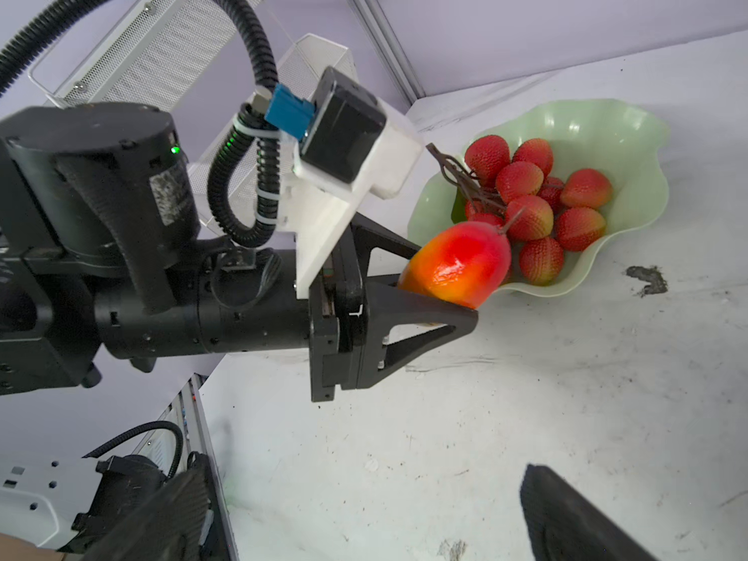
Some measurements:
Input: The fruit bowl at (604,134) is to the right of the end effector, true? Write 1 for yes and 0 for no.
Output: 1
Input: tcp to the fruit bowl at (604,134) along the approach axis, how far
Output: Along the gripper's pointing direction, the fruit bowl at (604,134) lies ahead of the fingertips by 26.8 cm.
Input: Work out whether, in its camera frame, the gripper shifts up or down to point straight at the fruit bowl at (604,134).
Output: To point straight at the fruit bowl at (604,134), the robot's hand shifts in its camera picture up.
